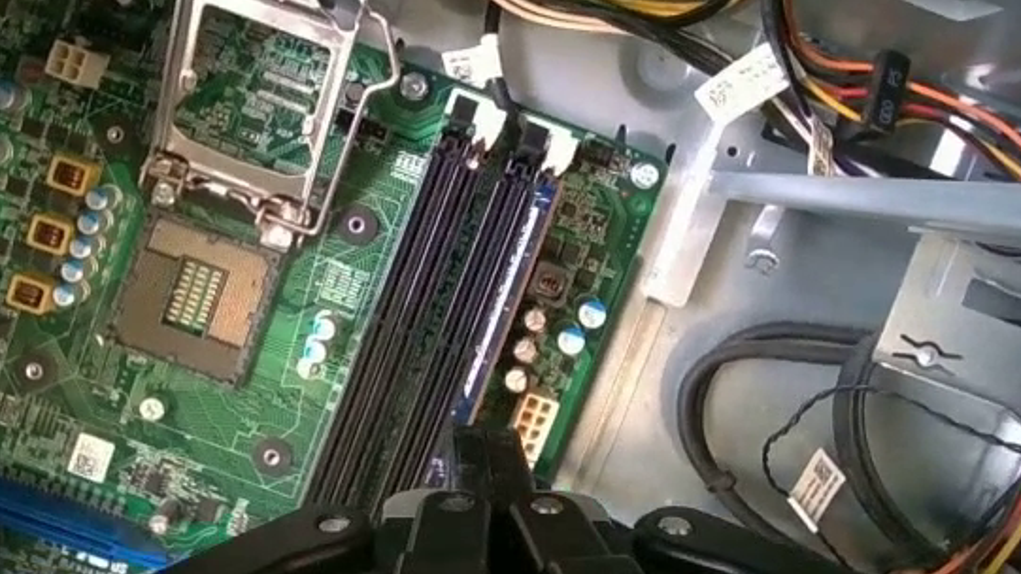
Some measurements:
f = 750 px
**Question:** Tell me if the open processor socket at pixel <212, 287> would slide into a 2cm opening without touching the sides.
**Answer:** No.

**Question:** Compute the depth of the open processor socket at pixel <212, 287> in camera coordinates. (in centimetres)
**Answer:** 22.0cm.

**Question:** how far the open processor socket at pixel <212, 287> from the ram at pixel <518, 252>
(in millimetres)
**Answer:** 91mm.

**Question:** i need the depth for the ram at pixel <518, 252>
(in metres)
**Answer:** 0.197m.

